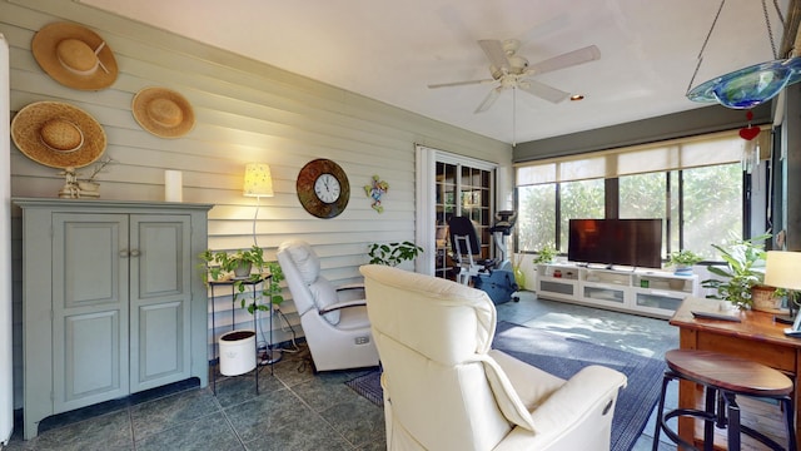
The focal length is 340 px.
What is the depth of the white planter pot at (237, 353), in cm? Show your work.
Edges: (237, 330), (237, 376)
Actual span ~ 33.4 cm
Span in the image = 376 - 330 = 46 px
Distance = focal length * actual span / span in the image = 340 * 33.4 / 46 = 246.9 cm
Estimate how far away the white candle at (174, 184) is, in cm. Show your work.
Edges: (173, 170), (173, 202)
Actual span ~ 23.3 cm
Span in the image = 202 - 170 = 32 px
Distance = focal length * actual span / span in the image = 340 * 23.3 / 32 = 247.6 cm
